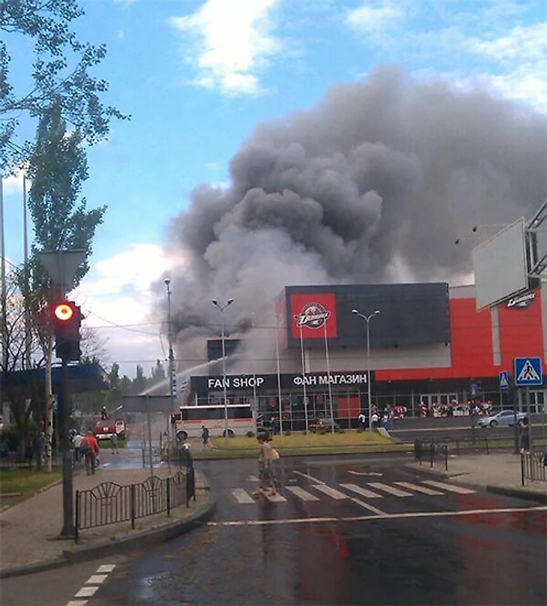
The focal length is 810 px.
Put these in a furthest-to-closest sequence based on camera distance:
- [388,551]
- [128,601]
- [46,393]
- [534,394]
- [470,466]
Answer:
[534,394] → [46,393] → [470,466] → [388,551] → [128,601]

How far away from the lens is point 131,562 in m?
10.1

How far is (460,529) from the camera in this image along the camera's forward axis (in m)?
11.7

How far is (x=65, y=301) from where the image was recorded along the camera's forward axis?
1207 centimetres

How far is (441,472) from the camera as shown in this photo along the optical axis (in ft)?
73.3

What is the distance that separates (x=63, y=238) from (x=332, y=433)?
3430cm

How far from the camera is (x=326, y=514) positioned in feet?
47.1

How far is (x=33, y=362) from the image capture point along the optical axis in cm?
3566

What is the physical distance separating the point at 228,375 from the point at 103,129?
54792 millimetres

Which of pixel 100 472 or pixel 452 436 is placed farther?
pixel 452 436

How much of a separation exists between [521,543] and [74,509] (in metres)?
7.77

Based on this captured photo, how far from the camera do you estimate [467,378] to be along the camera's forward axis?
239ft

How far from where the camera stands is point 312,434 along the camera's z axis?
5497cm

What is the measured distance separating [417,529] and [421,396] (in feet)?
204

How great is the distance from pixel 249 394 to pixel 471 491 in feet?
166

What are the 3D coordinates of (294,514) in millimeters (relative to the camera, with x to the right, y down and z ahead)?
(378, 3749, 14391)

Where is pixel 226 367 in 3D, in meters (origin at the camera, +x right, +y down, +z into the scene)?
(-4.41, 6.03, 76.50)

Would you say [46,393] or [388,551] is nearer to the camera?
[388,551]

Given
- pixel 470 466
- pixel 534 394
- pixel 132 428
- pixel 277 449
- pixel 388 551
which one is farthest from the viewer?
pixel 534 394

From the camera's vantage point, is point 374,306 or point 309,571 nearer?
point 309,571

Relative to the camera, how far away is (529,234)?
23500 millimetres

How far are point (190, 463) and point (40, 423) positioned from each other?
51.4 feet

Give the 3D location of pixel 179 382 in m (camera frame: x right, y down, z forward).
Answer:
(-9.14, 7.68, 78.94)
